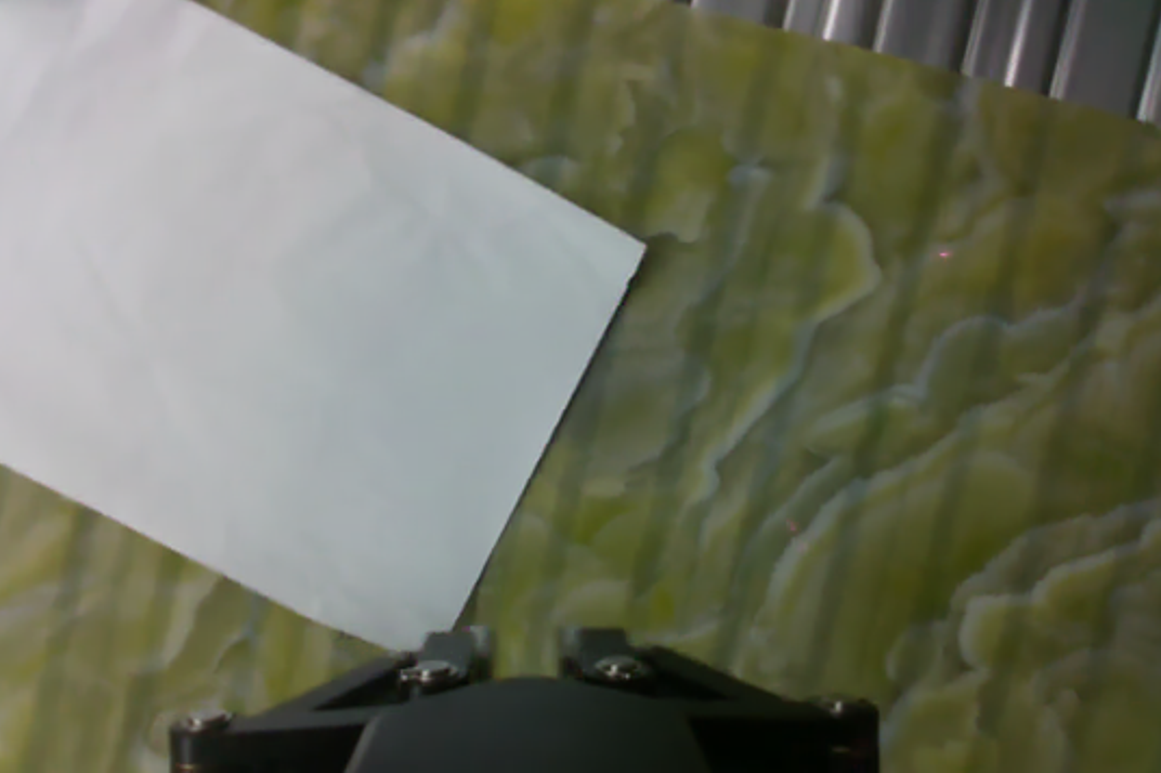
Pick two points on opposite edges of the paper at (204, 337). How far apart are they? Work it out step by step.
True size ≈ 20.8 cm
Endpoints: (114, 516), (336, 78)
Apparent size = √((336 − 114)² + (516 − 78)²) = 491 px
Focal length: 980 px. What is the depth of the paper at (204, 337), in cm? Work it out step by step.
Distance = focal length × true size ÷ apparent size = 980 × 20.8 ÷ 491 = 41.5 cm
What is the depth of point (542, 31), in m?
0.41
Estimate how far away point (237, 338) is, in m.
0.41
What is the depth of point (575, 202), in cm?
41.5
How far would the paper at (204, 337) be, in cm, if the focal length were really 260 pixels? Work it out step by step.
Distance = focal length × true size ÷ apparent size = 260 × 20.8 ÷ 491 = 11.0 cm
